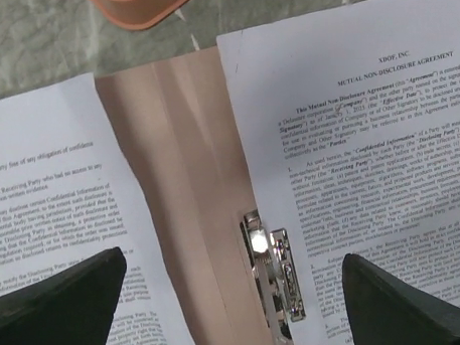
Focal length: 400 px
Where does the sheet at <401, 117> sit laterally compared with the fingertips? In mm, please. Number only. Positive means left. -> -103
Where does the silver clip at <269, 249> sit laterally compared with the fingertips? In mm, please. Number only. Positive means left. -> -20
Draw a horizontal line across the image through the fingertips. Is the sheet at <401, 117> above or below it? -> Above.
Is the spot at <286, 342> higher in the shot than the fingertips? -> No.
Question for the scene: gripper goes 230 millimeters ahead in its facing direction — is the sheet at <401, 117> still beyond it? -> No.
